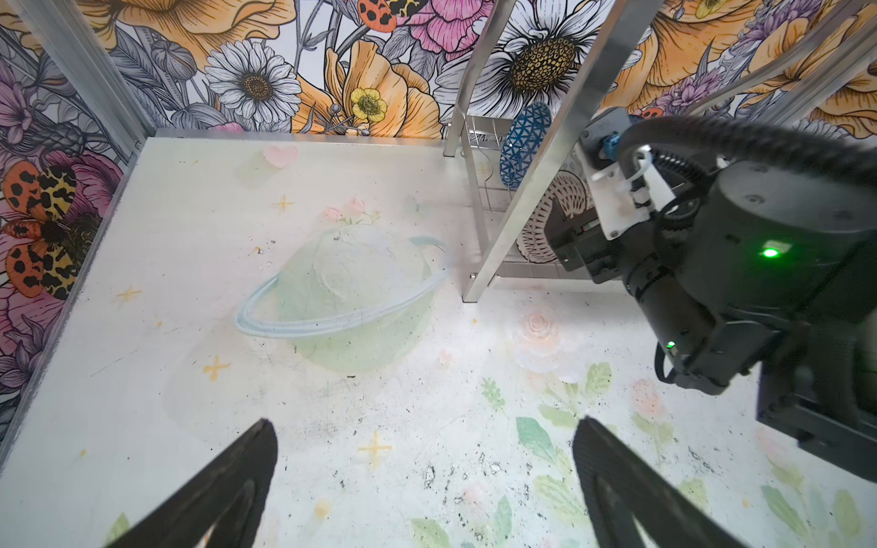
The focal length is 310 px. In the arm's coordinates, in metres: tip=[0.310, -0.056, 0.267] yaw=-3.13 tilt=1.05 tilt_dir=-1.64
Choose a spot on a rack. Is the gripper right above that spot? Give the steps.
Rack: at (613, 44)
Going straight down, the gripper lands at: (388, 468)
Gap right in the image ≈ 0.101 m
Gap up in the image ≈ 0.178 m
Image right, in the arm's axes = (cos(yaw), sin(yaw)) = (cos(-3.13), sin(-3.13)) = (-1.000, -0.012)
Image up, in the arm's axes = (-sin(yaw), cos(yaw)) = (0.012, -1.000)
Move = gap right · image right + gap up · image up = 0.101 · (-1.000, -0.012) + 0.178 · (0.012, -1.000) = (-0.099, -0.179) m
Goal = tip + move = (0.310, -0.056) + (-0.099, -0.179) = (0.211, -0.235) m
Length of the move = √((-0.099)² + (-0.179)²) = 0.205 m
Lined up (within 0.02 m)? 0.205 ≥ 0.02, so no
